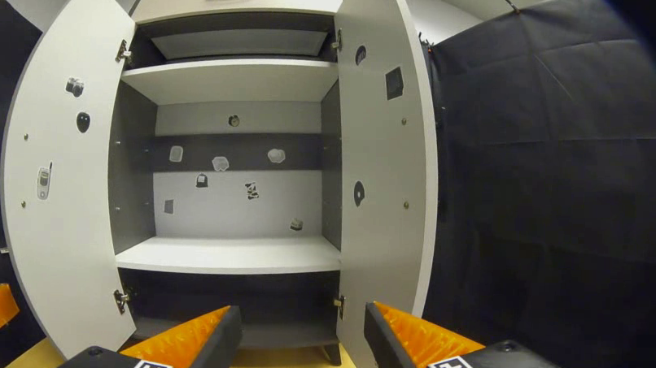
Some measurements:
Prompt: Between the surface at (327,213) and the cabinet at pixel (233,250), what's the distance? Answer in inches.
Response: Straight line: 10.3 in.

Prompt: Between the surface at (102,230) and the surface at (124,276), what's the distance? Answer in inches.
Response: Straight line: 5.4 in.

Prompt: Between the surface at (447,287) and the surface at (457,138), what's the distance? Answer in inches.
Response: Straight line: 29.3 in.

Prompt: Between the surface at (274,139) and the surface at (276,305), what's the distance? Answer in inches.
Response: Straight line: 20.3 in.

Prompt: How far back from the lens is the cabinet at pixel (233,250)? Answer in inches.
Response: It's 20.7 in away.

